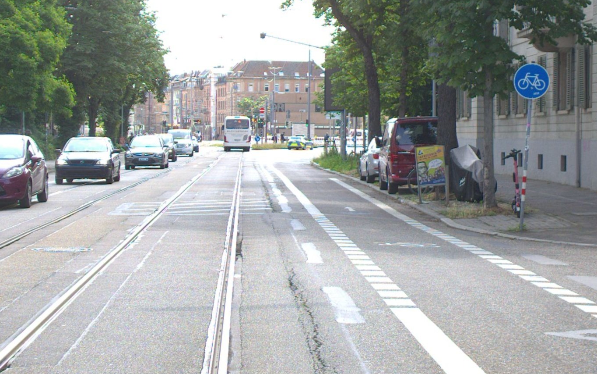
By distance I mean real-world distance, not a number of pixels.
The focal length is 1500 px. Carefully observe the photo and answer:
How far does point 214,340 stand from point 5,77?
172 ft

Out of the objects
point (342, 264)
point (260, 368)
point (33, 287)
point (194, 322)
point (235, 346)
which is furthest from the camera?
point (342, 264)

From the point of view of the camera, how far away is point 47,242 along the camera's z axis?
20472 millimetres

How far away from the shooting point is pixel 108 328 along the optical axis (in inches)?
457

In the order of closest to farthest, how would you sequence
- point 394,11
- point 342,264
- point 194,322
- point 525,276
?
point 194,322 < point 525,276 < point 342,264 < point 394,11

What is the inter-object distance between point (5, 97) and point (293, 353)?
57582 millimetres

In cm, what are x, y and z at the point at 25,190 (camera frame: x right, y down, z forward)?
(-537, 6, 2942)

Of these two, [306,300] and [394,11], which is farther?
[394,11]

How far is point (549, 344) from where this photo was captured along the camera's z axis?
11111 mm

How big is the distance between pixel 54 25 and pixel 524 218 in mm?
45236

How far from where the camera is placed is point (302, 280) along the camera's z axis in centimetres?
1566

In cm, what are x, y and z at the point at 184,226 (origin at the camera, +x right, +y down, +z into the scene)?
(-185, 64, 2420)

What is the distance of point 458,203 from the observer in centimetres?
3332

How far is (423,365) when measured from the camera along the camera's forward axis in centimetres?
995

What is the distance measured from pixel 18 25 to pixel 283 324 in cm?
5739

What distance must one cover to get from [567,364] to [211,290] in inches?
200

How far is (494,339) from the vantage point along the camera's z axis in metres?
11.4

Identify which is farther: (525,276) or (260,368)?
(525,276)

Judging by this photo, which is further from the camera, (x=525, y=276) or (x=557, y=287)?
(x=525, y=276)

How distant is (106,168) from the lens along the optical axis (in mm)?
43828

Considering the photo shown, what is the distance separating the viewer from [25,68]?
232 ft

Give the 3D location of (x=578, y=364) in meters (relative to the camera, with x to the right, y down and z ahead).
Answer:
(1.89, 1.18, 10.16)

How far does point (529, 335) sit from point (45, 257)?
801 centimetres
